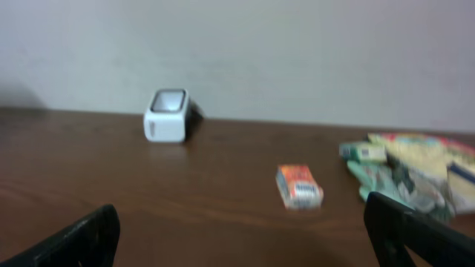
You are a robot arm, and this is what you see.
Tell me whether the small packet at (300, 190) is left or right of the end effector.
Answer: Right.
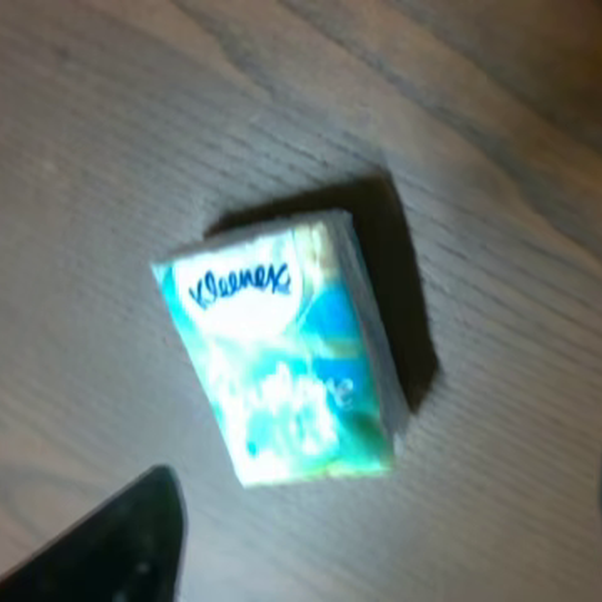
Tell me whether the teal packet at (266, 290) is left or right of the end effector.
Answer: Left.
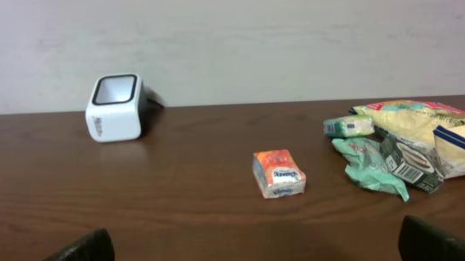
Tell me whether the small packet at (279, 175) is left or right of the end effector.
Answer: Right.
